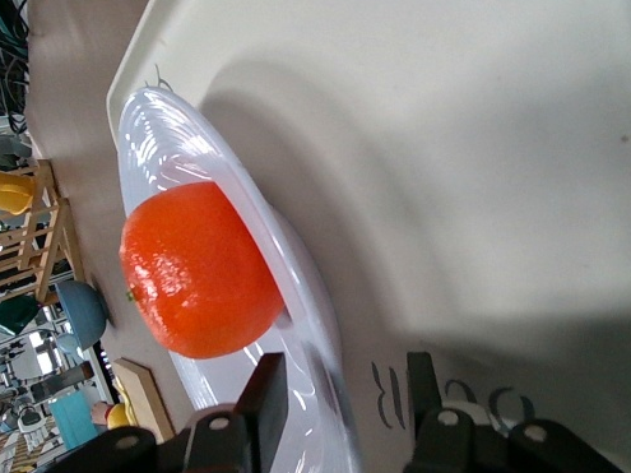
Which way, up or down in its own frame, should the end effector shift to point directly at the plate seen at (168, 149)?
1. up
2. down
1. up
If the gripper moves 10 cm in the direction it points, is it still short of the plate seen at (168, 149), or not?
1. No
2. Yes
1. No
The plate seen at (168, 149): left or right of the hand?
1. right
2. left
2. left
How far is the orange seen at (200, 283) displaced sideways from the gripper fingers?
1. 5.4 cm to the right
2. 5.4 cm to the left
2. 5.4 cm to the left
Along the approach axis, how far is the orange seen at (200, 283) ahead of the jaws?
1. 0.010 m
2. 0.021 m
2. 0.021 m
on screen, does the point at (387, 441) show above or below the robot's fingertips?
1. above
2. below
2. below
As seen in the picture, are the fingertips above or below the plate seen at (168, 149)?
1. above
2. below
2. below
